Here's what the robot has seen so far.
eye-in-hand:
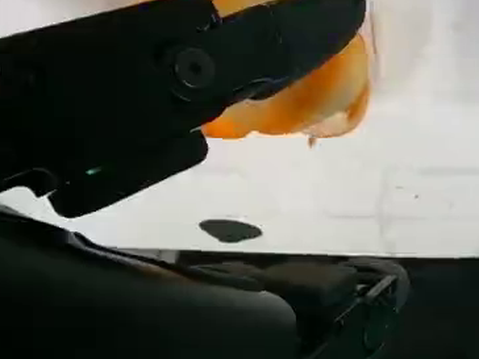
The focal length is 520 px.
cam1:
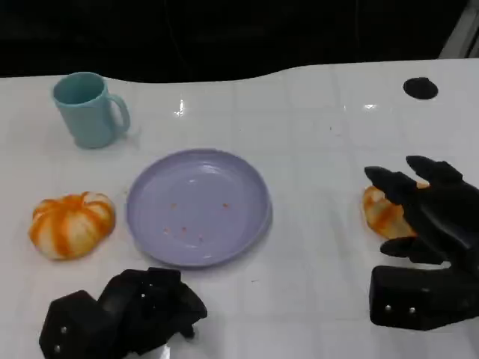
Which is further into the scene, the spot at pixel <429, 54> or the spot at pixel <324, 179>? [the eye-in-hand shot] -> The spot at pixel <324, 179>.
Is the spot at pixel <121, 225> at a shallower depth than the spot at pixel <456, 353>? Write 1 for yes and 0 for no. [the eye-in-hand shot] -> 1
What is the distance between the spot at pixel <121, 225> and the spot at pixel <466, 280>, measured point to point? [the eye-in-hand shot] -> 491 mm.
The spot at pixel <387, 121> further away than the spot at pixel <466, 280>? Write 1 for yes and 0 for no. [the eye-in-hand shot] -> 0
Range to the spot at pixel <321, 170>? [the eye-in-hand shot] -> 343 mm.
